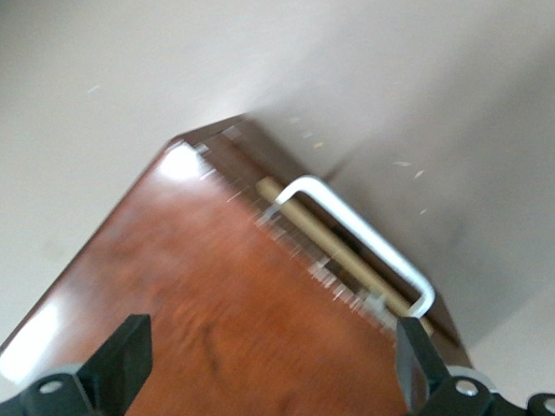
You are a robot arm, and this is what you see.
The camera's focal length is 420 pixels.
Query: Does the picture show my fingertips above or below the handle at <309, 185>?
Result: below
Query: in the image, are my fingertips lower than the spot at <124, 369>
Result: no
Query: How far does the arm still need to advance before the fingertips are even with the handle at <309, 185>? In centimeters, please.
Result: 19.3 centimeters
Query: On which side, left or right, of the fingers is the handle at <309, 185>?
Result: right
